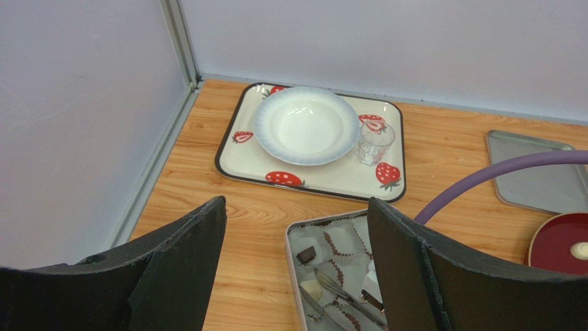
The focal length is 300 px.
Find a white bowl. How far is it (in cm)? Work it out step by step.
Position in the image: (307, 123)
Edge pixels: (253, 126), (359, 126)
Span in pixels = 359 - 253 = 106 px
True span ≈ 20.8 cm
Depth = focal length · true span / span in pixels = 300 · 20.8 / 106 = 58.9 cm
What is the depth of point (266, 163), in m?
0.57
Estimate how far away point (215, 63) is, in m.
0.71
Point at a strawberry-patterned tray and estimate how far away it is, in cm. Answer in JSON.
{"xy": [342, 178], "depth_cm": 55.9}
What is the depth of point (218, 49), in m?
0.68
